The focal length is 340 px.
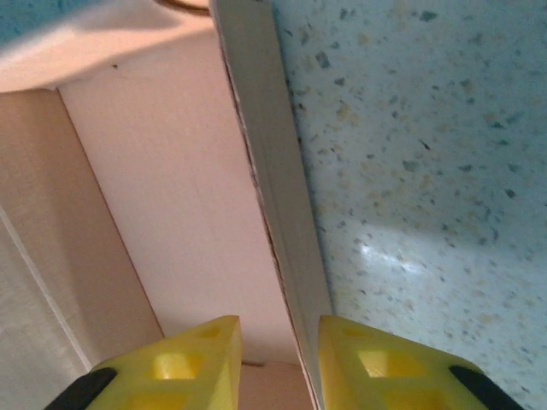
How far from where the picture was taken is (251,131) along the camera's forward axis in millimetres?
79

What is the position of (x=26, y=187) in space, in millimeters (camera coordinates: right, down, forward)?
(-94, -8, 126)

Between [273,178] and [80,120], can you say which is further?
[80,120]

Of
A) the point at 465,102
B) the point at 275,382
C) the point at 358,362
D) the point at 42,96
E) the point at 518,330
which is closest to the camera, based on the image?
the point at 358,362

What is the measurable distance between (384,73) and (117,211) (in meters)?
0.126

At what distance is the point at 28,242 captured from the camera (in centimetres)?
12.6

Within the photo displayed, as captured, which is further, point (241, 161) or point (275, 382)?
point (275, 382)

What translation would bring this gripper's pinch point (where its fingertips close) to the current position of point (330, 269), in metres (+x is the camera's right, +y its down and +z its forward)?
(0.019, -0.012, 0.033)

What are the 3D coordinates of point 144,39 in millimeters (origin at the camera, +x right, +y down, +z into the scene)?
(-39, -51, 99)

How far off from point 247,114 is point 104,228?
108 millimetres

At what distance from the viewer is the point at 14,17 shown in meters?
0.131

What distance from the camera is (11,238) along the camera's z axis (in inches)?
4.79

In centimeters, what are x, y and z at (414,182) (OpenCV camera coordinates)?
(4.2, -0.8, 10.1)

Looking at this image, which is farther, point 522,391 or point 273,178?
point 522,391

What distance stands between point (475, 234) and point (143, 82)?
0.400ft

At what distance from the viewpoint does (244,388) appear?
0.519 ft

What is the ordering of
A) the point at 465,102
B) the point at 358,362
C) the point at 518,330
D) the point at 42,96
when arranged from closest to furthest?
the point at 358,362 < the point at 465,102 < the point at 518,330 < the point at 42,96

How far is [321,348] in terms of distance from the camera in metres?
0.087

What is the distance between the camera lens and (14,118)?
0.122 m

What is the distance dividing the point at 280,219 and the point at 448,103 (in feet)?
0.180

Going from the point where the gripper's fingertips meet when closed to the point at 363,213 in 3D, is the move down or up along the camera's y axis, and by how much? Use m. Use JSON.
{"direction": "up", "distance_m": 0.033}

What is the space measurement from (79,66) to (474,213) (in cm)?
13.5

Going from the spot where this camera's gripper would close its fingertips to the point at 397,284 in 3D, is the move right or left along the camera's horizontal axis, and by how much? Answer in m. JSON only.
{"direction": "right", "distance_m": 0.042}

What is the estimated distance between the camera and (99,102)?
0.131 meters

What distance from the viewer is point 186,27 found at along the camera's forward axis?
9.6 cm

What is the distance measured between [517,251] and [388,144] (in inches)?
1.96

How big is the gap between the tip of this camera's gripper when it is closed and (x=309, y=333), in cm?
1.7
